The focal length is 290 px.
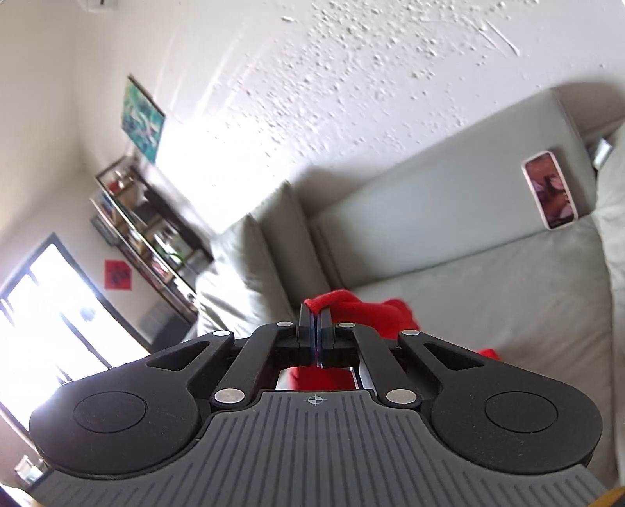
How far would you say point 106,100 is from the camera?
4.543 feet

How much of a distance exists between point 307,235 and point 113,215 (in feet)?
6.94

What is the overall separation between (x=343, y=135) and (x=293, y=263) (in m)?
0.48

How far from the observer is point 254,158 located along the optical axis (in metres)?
1.13

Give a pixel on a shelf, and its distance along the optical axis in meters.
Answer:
[145,226], 1.873 meters

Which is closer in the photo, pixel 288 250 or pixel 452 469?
pixel 452 469

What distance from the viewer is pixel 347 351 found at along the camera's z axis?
0.09 meters

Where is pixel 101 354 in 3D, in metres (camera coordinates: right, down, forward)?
(-2.575, 1.258, 2.558)

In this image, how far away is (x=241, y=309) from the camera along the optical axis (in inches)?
45.48

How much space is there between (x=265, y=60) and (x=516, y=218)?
2.785 ft

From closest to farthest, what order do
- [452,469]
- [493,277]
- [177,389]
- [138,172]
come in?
[452,469]
[177,389]
[493,277]
[138,172]

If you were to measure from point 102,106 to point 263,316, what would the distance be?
6.183 feet

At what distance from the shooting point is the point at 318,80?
76.2 centimetres

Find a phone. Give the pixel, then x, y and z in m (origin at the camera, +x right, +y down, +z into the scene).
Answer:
(551, 191), at (0.480, -0.117, 0.457)

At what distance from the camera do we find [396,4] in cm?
49.8

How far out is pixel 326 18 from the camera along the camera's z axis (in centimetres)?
60.5

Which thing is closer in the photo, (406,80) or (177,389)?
(177,389)

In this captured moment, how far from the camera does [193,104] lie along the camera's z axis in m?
1.07

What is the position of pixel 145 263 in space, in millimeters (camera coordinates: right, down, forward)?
(-1618, 148, 2368)
